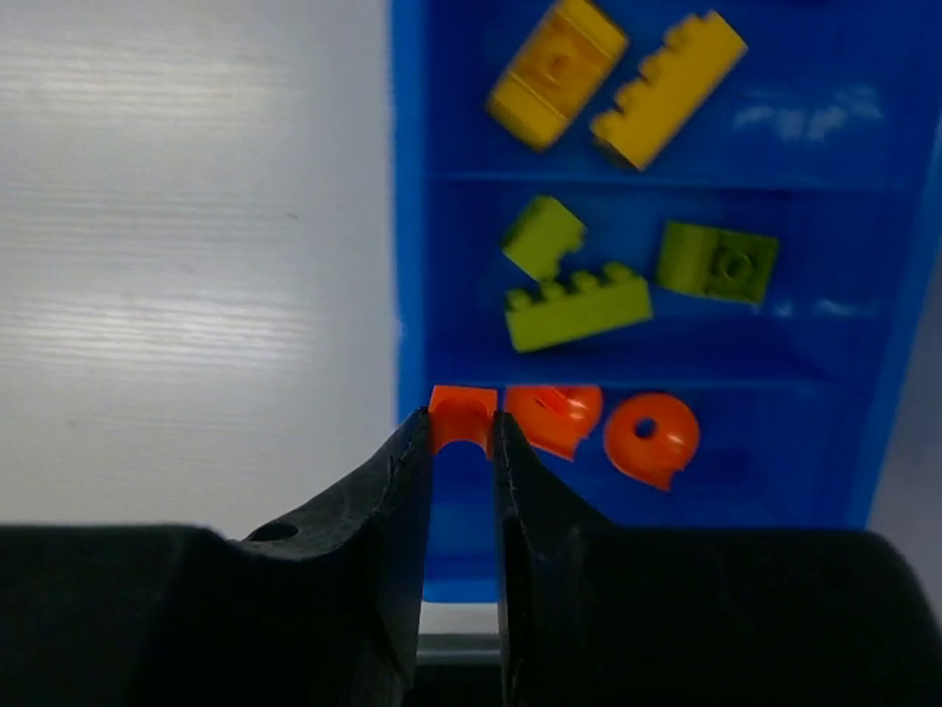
Operator: Looking at the picture, what's the actual width of the rounded orange lego @ (652, 430), in millimeters?
Robot: 47 millimeters
Operator: How far is the bright-blue plastic tray @ (813, 148) to the small orange lego @ (462, 411), in millimeters?
Robot: 233 millimeters
Operator: Okay, the bright-blue plastic tray versus the small orange lego @ (462, 411): which one's closer to the camera?
Robot: the small orange lego
